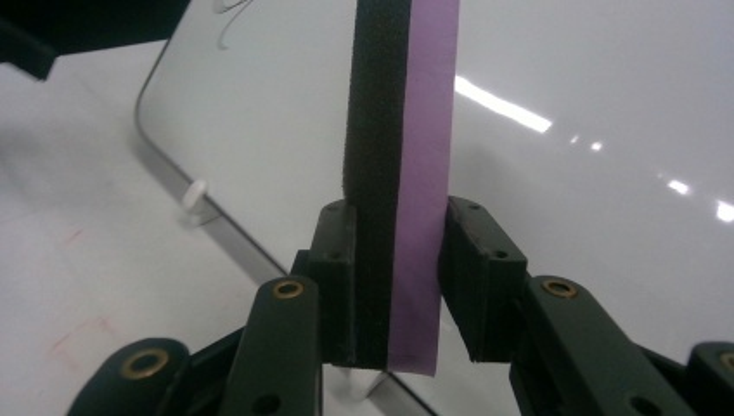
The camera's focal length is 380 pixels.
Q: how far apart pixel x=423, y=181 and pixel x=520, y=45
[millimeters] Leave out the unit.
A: 132
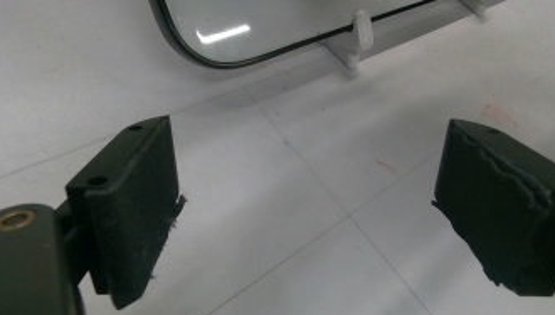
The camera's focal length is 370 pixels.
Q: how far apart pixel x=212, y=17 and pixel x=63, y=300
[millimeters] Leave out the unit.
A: 143
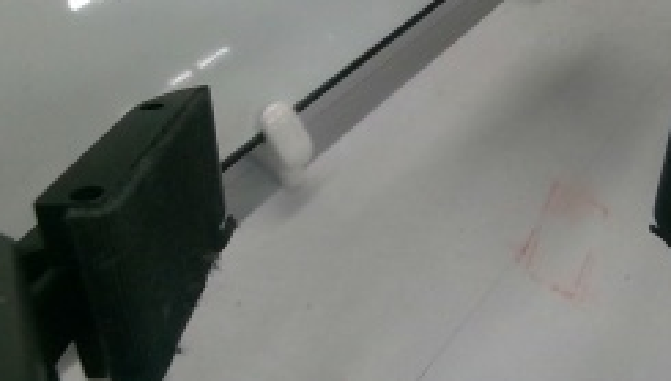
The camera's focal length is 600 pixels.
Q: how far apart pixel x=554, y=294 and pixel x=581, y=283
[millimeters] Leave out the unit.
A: 12
